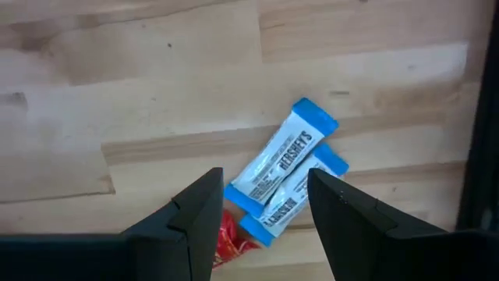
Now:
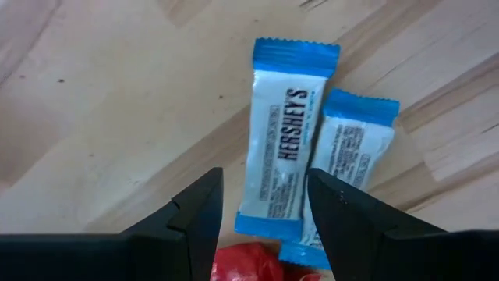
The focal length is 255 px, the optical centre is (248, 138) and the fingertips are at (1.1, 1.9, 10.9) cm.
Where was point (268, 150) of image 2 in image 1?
[274, 156]
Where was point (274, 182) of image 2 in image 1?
[266, 176]
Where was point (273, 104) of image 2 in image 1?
[291, 134]
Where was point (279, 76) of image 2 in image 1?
[302, 121]
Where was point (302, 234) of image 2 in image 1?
[261, 214]
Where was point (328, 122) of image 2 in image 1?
[312, 158]
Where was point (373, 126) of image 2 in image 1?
[332, 172]
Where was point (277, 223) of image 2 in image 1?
[252, 201]
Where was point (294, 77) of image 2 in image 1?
[309, 126]
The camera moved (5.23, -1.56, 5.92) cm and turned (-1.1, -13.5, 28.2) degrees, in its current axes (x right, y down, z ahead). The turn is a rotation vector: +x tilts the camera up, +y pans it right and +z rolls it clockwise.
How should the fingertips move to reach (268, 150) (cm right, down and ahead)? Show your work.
In image 1: (274, 156)
Lens distortion: small
With the camera's turn undone = (274, 156) rotated by (1.1, 13.5, -28.2) degrees = (340, 122)
Parallax in x = 340 - 268 = 72 px
Pixels from centre = 340 - 248 = 92 px
Depth = (focal length * move right - pixels from centre * move ahead) / parallax = (255 * 5.23 - 92 * 5.92) / 72 = (1333.65 - 544.64) / 72 = 789.01 / 72 = 11.0 cm
Right of the camera = (x - centre x) * depth / focal length = (268 - 248) * 11.0 / 255 = 0.9 cm
Down from the camera = (y - centre y) * depth / focal length = (150 - 138) * 11.0 / 255 = 0.5 cm
Offset = (right, down, depth) - fingertips = (0.9, 0.5, 11.0) - (1.1, 1.9, 10.9) = (-0.2, -1.4, 0.1) cm
Between the fingers? maybe
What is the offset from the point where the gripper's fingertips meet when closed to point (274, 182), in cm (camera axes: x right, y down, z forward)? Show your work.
In image 1: (266, 176)
Lens distortion: small
With the camera's turn undone = (266, 176) rotated by (1.1, 13.5, -28.2) degrees = (342, 144)
Parallax in x = 342 - 274 = 68 px
Pixels from centre = 342 - 248 = 94 px
Depth = (focal length * move right - pixels from centre * move ahead) / parallax = (255 * 5.23 - 94 * 5.92) / 68 = (1333.65 - 556.48) / 68 = 777.17 / 68 = 11.4 cm
Right of the camera = (x - centre x) * depth / focal length = (274 - 248) * 11.4 / 255 = 1.2 cm
Down from the camera = (y - centre y) * depth / focal length = (182 - 138) * 11.4 / 255 = 2.0 cm
Offset = (right, down, depth) - fingertips = (1.2, 2.0, 11.4) - (1.1, 1.9, 10.9) = (0.1, 0.1, 0.5) cm
Between the fingers? yes
